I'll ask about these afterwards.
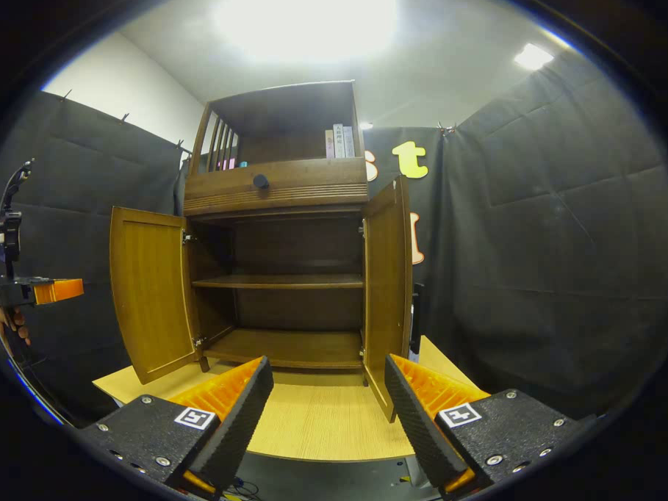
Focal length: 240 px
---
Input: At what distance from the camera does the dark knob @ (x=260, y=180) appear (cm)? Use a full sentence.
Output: In camera coordinates, the dark knob @ (x=260, y=180) has a depth of 57 centimeters.
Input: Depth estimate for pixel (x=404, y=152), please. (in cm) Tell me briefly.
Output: In camera coordinates, pixel (x=404, y=152) has a depth of 128 centimeters.
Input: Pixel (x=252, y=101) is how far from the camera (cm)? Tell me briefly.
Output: Pixel (x=252, y=101) is at a depth of 74 centimeters.
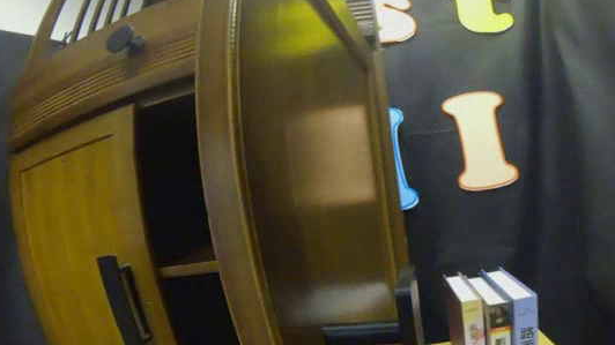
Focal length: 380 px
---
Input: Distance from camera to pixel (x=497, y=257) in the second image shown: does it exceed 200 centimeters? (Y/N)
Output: N
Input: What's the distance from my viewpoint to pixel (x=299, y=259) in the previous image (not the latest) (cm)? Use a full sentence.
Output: The distance from the camera to pixel (x=299, y=259) in the previous image (not the latest) is 89 centimeters.
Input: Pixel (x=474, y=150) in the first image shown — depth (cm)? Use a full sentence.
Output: Pixel (x=474, y=150) in the first image shown lies at roughly 95 centimeters from the camera.
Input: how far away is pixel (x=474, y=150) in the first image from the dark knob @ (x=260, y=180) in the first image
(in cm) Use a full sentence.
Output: As the crow flies, the dark knob @ (x=260, y=180) in the first image to pixel (x=474, y=150) in the first image is 106 centimeters.
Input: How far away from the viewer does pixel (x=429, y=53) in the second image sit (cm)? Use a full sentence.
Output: The range from the camera to pixel (x=429, y=53) in the second image is 88 centimeters.
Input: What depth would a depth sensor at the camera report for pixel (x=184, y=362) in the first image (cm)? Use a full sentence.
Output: Pixel (x=184, y=362) in the first image lies at roughly 51 centimeters from the camera.
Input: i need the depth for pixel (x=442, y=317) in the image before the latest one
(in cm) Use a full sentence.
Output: Measured from the camera, pixel (x=442, y=317) in the image before the latest one is 107 centimeters away.
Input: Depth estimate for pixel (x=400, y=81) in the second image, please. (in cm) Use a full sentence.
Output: The range from the camera to pixel (x=400, y=81) in the second image is 87 centimeters.
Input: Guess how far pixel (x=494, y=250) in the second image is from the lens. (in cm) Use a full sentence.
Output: The camera is separated from pixel (x=494, y=250) in the second image by 84 centimeters.
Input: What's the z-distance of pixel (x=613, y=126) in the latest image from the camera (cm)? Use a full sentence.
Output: The depth of pixel (x=613, y=126) in the latest image is 64 centimeters.
